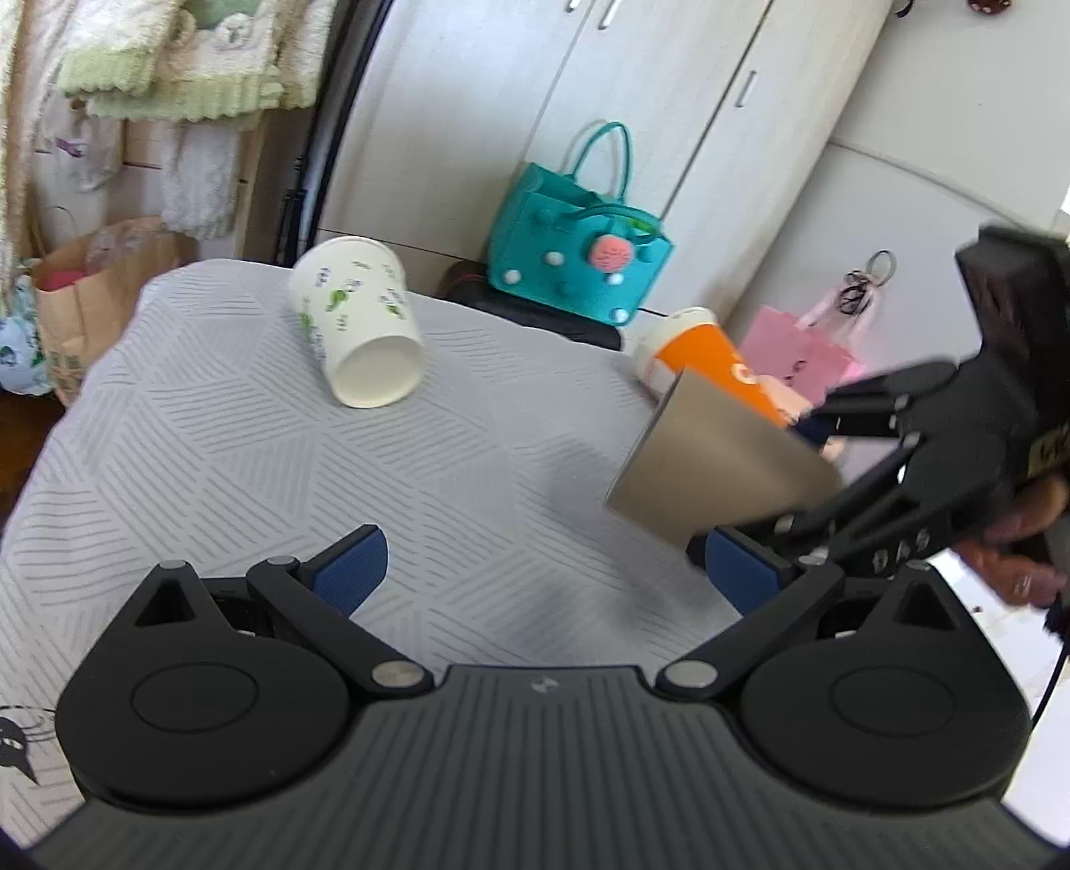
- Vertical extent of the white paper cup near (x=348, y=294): 0.06 m
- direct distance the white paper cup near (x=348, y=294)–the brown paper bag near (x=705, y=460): 0.19 m
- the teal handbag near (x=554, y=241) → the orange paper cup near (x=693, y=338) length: 0.50 m
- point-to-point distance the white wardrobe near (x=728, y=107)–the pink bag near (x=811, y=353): 0.57 m
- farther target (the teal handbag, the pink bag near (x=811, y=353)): the pink bag
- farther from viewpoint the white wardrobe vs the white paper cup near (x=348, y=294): the white wardrobe
